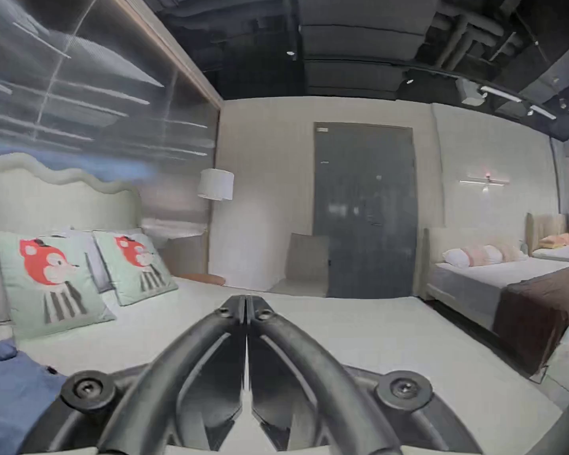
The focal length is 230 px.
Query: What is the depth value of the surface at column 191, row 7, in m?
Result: About 1.69 metres.
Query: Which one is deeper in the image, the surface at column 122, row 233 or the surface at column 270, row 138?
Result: The surface at column 270, row 138.
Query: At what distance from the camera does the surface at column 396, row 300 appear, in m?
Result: About 1.24 metres.
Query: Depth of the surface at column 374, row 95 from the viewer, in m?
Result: About 2.71 metres.
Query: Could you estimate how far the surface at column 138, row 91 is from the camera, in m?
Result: About 1.33 metres.
